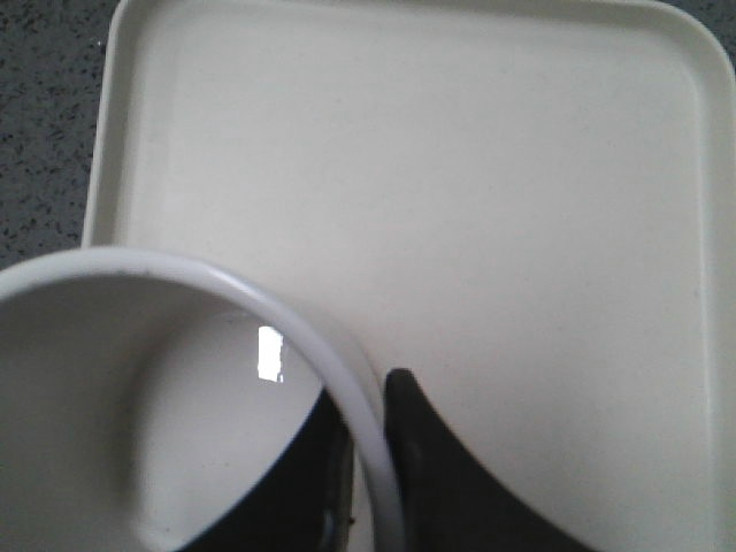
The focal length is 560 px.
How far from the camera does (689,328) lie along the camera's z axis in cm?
20.6

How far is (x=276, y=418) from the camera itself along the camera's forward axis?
17.3 cm

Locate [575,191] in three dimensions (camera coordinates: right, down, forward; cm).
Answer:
(7.8, -2.6, 20.9)

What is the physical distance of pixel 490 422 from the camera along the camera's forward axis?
0.195 m

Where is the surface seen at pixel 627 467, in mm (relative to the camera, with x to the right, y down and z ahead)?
(91, 70, 197)

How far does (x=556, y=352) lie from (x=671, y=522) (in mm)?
69

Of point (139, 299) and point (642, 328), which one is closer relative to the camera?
point (139, 299)

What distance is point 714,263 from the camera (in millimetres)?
207

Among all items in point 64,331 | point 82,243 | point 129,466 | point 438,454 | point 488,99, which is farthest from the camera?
point 488,99

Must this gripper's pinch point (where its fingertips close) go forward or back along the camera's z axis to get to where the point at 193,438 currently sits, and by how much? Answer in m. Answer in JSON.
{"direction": "forward", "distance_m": 0.053}

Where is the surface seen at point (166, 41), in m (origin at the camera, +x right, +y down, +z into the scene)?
(-0.070, -0.078, 0.202)

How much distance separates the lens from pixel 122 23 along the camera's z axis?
0.191 metres

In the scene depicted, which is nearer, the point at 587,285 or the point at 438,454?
the point at 438,454

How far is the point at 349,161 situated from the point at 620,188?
101 millimetres

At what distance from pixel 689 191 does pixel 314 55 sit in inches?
5.82

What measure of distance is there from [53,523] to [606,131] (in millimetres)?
213

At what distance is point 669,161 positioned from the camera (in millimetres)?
214

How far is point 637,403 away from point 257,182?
6.08 inches

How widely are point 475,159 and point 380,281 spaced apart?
0.057m

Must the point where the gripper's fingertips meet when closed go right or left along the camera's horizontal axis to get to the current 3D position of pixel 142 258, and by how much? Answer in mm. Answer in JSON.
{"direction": "left", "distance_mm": 40}

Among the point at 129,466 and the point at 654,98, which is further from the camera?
the point at 654,98

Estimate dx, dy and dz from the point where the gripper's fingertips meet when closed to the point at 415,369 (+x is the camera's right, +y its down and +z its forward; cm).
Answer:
(1.5, 0.5, 7.8)

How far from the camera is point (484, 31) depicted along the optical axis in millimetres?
214

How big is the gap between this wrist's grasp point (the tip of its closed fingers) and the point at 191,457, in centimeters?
8.0

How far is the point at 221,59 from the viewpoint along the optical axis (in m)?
0.204

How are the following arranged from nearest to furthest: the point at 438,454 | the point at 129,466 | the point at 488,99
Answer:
1. the point at 438,454
2. the point at 129,466
3. the point at 488,99

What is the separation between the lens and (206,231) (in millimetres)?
195
